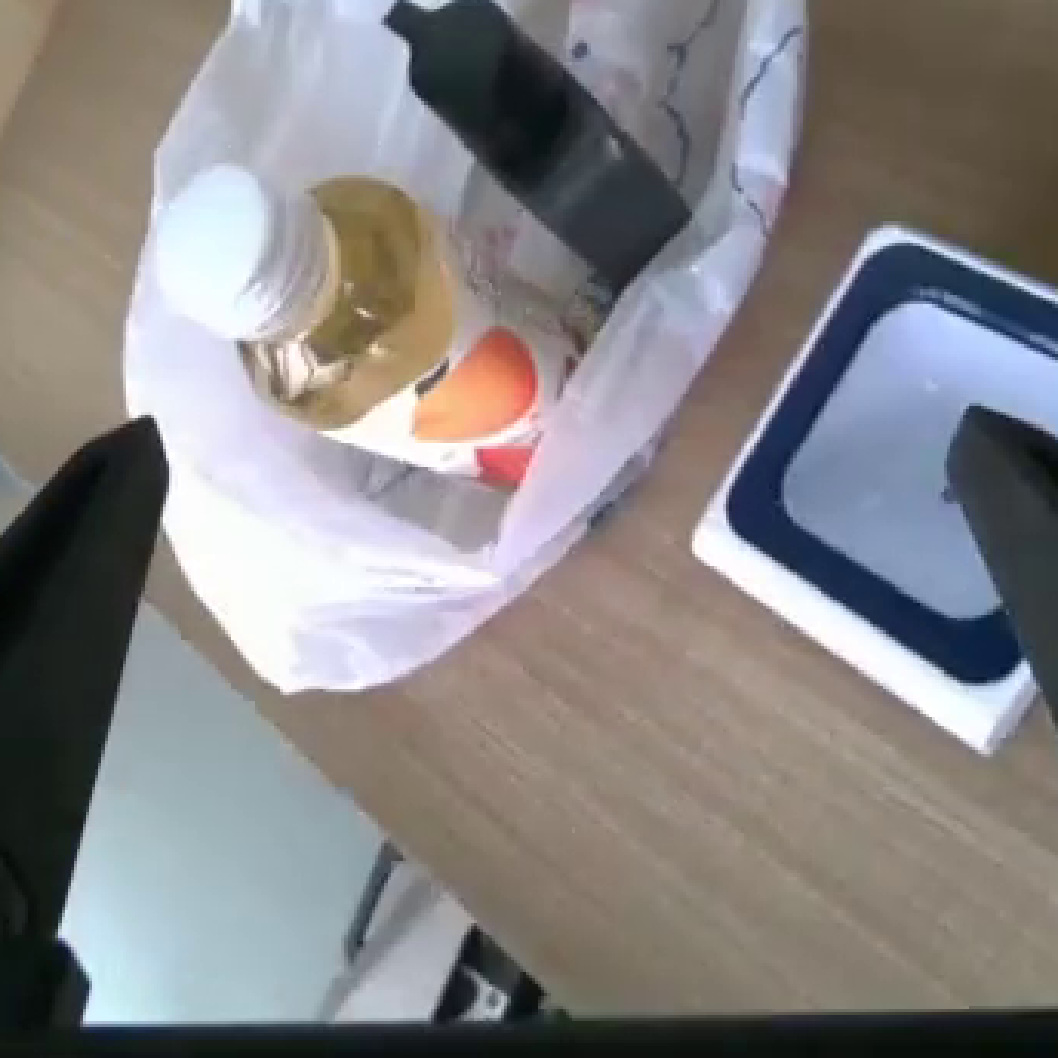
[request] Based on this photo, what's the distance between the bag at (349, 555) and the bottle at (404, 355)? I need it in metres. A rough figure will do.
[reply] approximately 0.08 meters
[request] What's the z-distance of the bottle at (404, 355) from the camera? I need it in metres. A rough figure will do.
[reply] approximately 0.28 meters
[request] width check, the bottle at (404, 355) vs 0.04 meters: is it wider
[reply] yes
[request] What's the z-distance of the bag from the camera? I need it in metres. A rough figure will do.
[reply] approximately 0.33 meters
